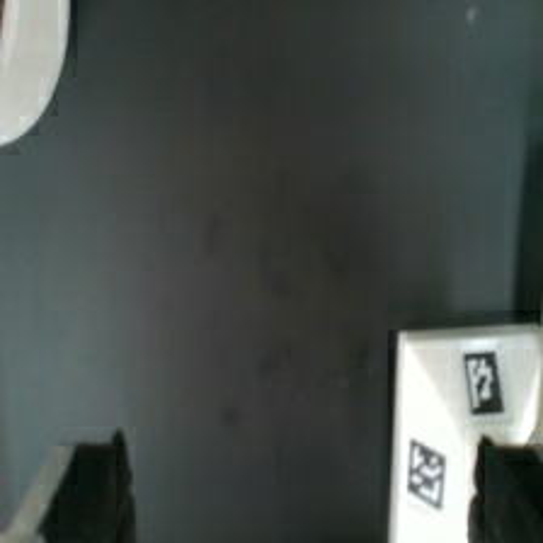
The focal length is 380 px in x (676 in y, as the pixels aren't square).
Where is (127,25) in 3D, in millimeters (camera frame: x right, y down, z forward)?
(-76, -70, 197)

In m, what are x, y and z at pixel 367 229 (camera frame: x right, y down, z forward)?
(0.053, -0.012, 0.220)

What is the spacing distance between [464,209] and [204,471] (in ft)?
0.58

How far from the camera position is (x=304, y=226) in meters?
0.22

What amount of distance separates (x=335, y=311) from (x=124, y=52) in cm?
14.0

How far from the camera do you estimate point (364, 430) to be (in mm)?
239

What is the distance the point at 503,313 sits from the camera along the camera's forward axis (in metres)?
0.23

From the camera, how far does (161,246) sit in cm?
21.4

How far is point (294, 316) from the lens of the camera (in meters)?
0.23

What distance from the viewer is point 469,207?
0.22 meters

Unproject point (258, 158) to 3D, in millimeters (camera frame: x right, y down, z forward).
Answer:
(-9, -34, 211)

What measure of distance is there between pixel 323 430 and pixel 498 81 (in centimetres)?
15.0

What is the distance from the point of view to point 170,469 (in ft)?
0.77

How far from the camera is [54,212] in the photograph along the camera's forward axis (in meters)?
0.21

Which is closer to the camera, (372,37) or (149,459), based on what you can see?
(372,37)

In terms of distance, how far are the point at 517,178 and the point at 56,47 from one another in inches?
9.97

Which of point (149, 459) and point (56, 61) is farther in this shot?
point (149, 459)

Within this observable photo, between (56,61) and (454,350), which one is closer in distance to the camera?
(56,61)

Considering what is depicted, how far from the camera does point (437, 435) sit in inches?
8.71

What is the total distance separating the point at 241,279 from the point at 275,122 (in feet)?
0.18

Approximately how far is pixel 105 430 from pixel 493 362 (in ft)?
0.75
